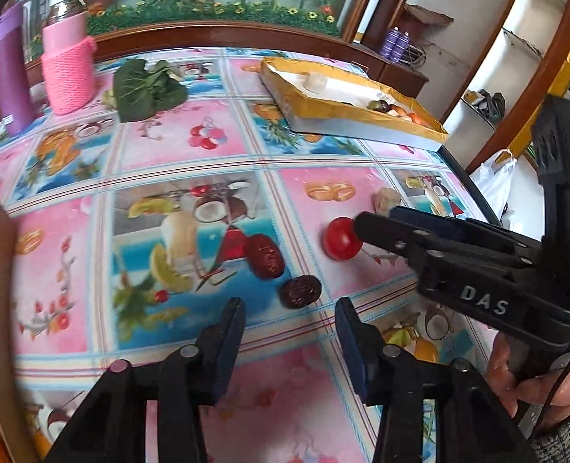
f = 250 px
Q: Along the viewing direction, how far away is the dark wrinkled round date seen at (300,291)?
A: 14.6 cm.
Q: How far is the dark wrinkled round date seen at (300,291) from the longer dark red date seen at (264,256)?
A: 3.1 cm.
Q: Does the gap between the lens and pixel (486,322) exceed 4 cm?
A: Yep.
